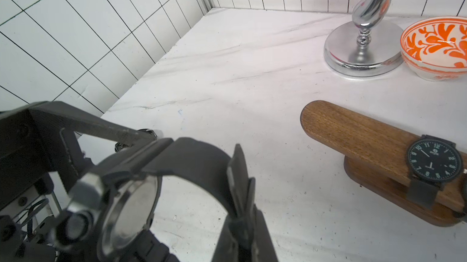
> How far is the wooden stand @ (355, 130) from the end of the gripper fingers? [centimetres] Format: JSON
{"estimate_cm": 18.8}
> lateral offset of the orange bowl @ (450, 45) from the gripper fingers? [centimetres] Format: JSON Positive means left.
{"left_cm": -31.6}
> Project the fingertip-to-desk lamp @ (364, 51) vector onto the approach axis: how long is it? [centimetres] Format: JSON
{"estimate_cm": 28.1}
> In order to align with the desk lamp @ (364, 51), should the arm translate left or right? Format: JSON
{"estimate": "right"}
> Check the wrist cam and decide if the hand goes up or down to aim at the desk lamp @ (364, 51). Format: JSON
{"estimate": "up"}
> Robot, how far forward along the tool axis is the orange bowl @ (450, 45) from your fingertips? [centimetres] Format: JSON
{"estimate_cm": 25.9}
